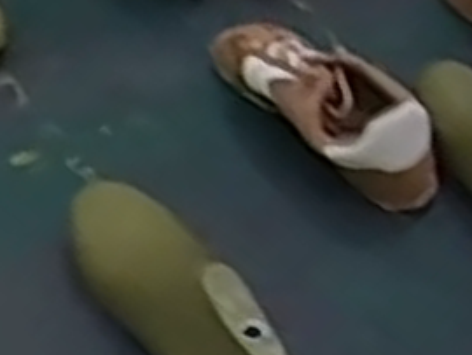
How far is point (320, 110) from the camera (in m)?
0.970
